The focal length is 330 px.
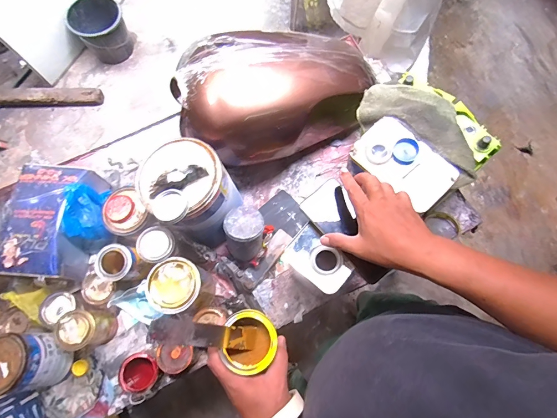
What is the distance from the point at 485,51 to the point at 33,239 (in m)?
2.166

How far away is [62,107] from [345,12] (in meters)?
1.541

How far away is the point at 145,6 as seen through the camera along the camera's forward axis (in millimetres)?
2047

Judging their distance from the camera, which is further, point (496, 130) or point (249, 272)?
point (496, 130)

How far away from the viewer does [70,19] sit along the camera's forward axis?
160.9 cm

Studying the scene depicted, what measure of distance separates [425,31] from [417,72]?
70.5 cm

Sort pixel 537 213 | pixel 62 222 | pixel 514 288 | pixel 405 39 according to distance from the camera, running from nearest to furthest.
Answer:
1. pixel 514 288
2. pixel 62 222
3. pixel 405 39
4. pixel 537 213

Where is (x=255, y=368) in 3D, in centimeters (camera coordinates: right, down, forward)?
(-2.8, 19.4, 39.5)

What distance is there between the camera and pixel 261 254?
2.439ft

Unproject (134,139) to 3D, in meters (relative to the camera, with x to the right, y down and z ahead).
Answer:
(-0.382, -0.185, 0.871)

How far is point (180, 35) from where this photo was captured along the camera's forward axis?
1.917m

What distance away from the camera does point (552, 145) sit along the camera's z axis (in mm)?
1552

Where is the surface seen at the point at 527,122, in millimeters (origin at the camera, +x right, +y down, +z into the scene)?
(1234, -427, 1620)

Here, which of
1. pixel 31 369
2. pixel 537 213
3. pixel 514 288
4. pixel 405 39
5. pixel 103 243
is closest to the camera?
pixel 514 288

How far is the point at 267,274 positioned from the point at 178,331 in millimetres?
416

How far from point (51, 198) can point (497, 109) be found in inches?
75.85

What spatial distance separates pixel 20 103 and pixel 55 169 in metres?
1.428

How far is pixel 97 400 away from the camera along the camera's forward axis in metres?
0.689

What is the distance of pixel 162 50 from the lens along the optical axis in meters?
1.837

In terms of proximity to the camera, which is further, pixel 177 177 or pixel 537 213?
pixel 537 213

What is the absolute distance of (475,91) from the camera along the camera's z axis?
5.540 ft

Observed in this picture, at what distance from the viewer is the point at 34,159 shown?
1.647 m
